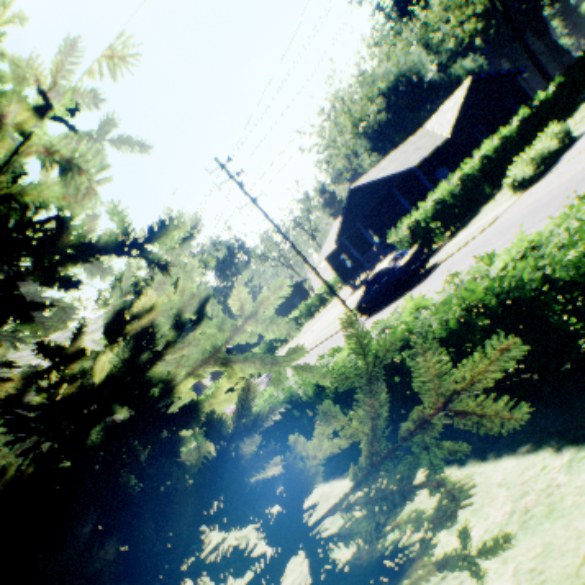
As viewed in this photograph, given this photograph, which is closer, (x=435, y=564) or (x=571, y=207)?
(x=435, y=564)

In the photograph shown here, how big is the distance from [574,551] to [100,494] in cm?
410

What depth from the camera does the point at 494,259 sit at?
736 centimetres

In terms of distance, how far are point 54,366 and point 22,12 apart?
3.36 metres

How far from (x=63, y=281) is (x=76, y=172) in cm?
80

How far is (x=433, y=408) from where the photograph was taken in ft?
7.96

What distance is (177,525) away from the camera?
2424mm

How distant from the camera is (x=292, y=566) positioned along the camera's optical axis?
308 inches

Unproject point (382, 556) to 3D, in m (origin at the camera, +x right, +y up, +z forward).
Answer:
(0.42, -1.23, 2.29)

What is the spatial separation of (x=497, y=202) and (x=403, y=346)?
72.7ft

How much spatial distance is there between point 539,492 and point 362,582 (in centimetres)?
373

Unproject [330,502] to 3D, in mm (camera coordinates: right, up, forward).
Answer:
(679, -3827, 9065)

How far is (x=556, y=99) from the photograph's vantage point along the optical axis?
132ft

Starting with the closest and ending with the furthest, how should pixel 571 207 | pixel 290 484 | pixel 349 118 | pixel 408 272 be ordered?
pixel 290 484
pixel 571 207
pixel 408 272
pixel 349 118

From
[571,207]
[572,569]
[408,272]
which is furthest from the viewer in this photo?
[408,272]

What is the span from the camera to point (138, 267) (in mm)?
57333

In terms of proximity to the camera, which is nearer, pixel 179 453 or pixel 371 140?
pixel 179 453

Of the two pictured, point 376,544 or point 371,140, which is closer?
point 376,544

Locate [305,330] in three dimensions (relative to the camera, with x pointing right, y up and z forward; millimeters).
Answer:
(1370, -4658, 60044)

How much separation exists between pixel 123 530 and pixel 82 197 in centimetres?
179

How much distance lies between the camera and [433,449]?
2.33m

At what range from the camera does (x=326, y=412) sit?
263 cm

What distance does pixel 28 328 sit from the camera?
11.5 ft
